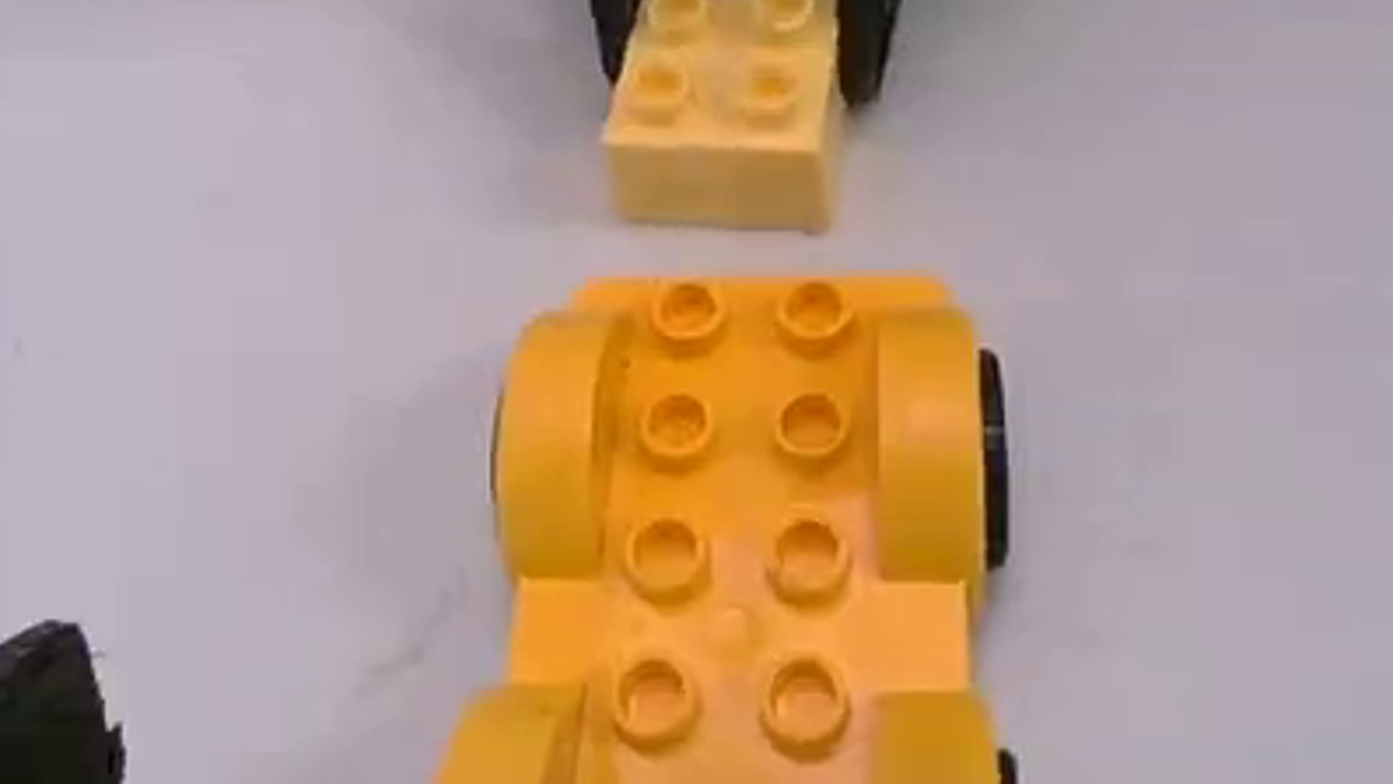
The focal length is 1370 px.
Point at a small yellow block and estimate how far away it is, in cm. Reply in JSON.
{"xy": [722, 134], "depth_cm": 19.8}
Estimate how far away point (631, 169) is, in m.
0.20
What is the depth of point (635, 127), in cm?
20.1
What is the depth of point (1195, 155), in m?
0.21
